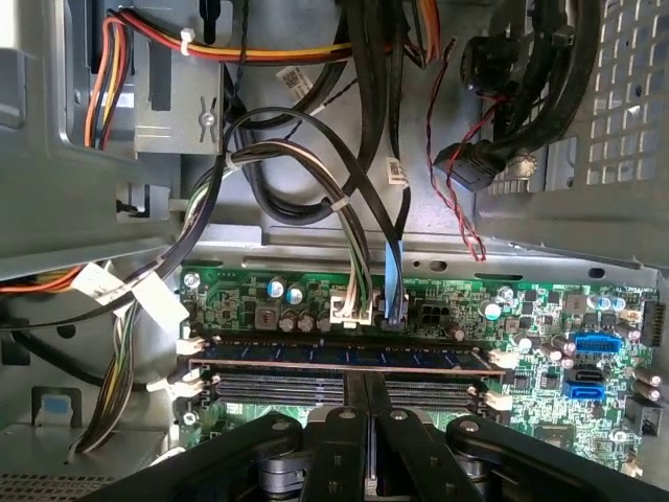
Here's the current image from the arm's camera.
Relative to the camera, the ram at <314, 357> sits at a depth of 18 cm.
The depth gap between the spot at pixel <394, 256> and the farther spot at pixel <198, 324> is 3 cm.
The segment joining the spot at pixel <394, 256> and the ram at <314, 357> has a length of 6 cm.
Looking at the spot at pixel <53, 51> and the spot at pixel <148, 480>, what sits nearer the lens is the spot at pixel <148, 480>.
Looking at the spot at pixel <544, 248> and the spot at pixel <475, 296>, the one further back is the spot at pixel <475, 296>.
